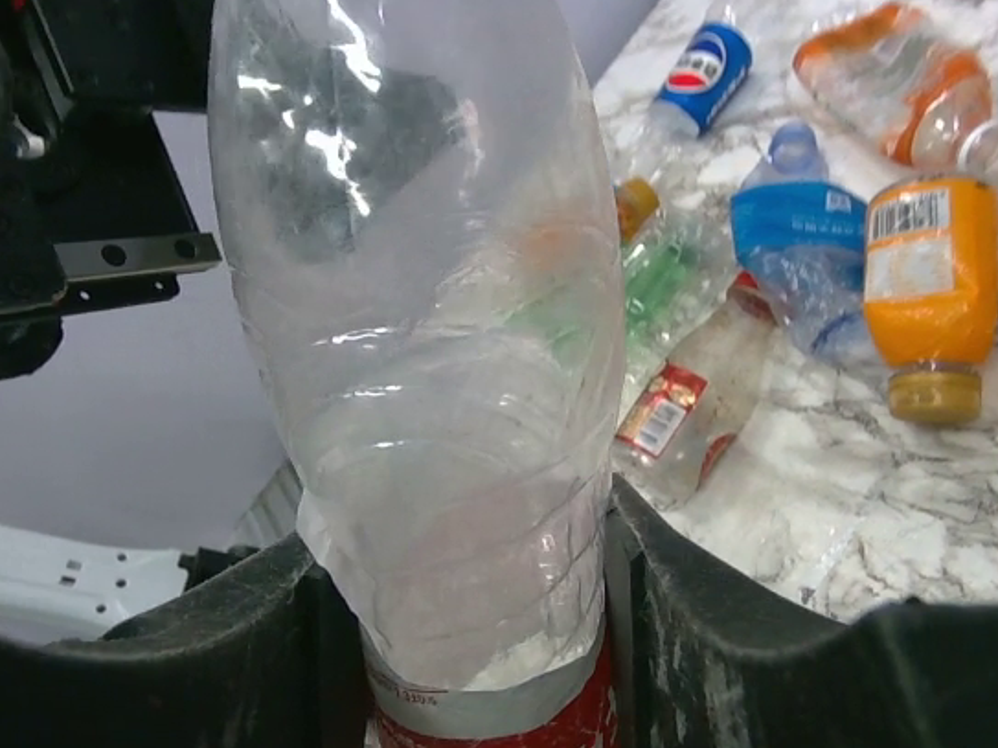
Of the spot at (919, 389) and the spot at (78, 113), the spot at (78, 113) is higher.
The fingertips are 26.4 cm off the table.
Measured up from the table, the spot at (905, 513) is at 0.0 cm.
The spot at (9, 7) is 38.0 cm above the table.
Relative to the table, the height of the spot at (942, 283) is 6.0 cm.
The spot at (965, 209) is 6.9 cm above the table.
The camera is 36.1 cm above the table.
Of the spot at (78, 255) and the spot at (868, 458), the spot at (78, 255) is higher.
